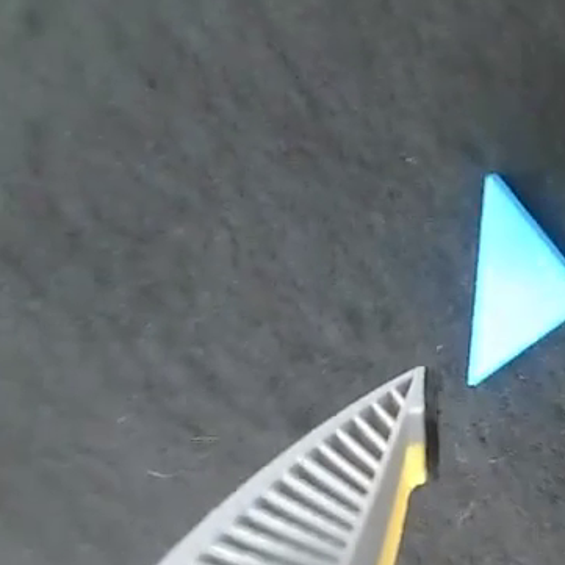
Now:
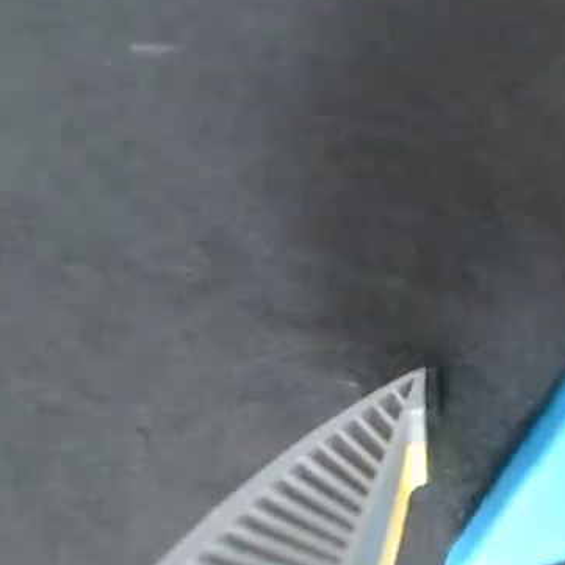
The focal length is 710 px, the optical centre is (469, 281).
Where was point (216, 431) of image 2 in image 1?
[279, 220]
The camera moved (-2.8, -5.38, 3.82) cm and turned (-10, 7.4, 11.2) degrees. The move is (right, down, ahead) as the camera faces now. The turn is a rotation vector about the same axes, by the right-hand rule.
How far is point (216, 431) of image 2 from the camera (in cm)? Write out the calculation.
Match in image 1: (279, 220)
Lens distortion: small
With the camera's turn undone = (279, 220) rotated by (10, -7.4, -11.2) degrees = (149, 138)
Shift in y = 138 - 431 = -293 px
Pixels from centre = 138 - 281 = -143 px
Depth = (focal length * move down - pixels from centre * move ahead) / shift = (710 * (-5.38) - (-143) * 3.82) / (-293) = (-3819.8 - (-546.26)) / (-293) = -3273.54 / (-293) = 11.2 cm
